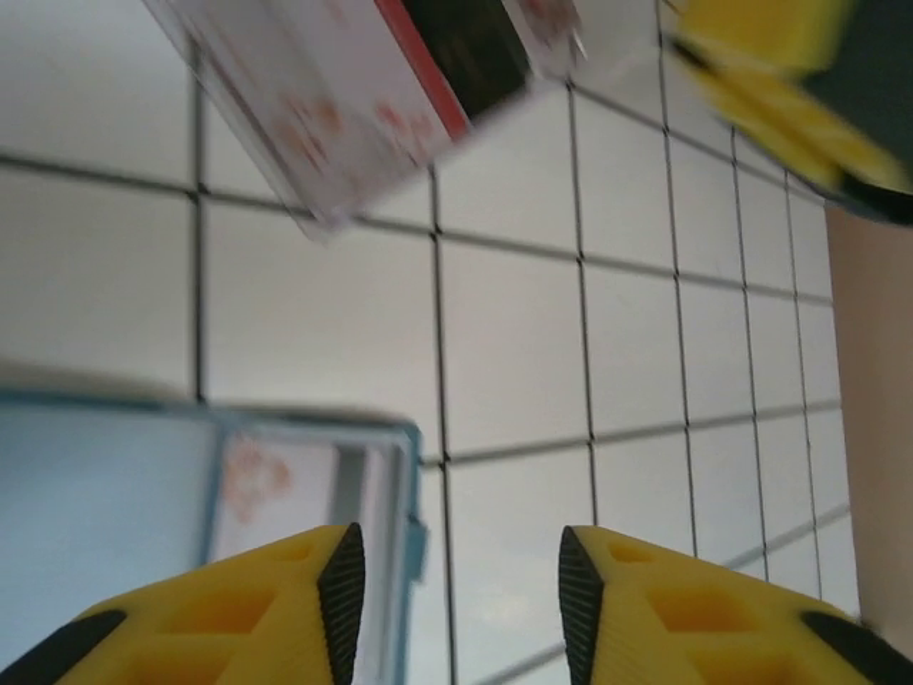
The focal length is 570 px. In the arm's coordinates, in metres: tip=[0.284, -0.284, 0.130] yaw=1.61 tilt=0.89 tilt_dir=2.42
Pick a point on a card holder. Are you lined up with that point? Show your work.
Card holder: at (129, 485)
Spot straight below the gripper: (225, 486)
Gap right in the picture ≈ -0.028 m
Gap up in the picture ≈ 0.002 m
Picture right, in the arm's axes = (cos(yaw), sin(yaw)) = (cos(1.61), sin(1.61)) = (-0.039, 0.999)
Picture up, in the arm's axes = (-sin(yaw), cos(yaw)) = (-0.999, -0.039)
Move = gap right × picture right + gap up × picture up = -0.028 × (-0.039, 0.999) + 0.002 × (-0.999, -0.039) = (-0.001, -0.028) m
Target = tip + move = (0.284, -0.284) + (-0.001, -0.028) = (0.283, -0.312) m
Distance to move = √((-0.001)² + (-0.028)²) = 0.028 m
Lined up (within 0.02 m)? 0.028 ≥ 0.02, so no
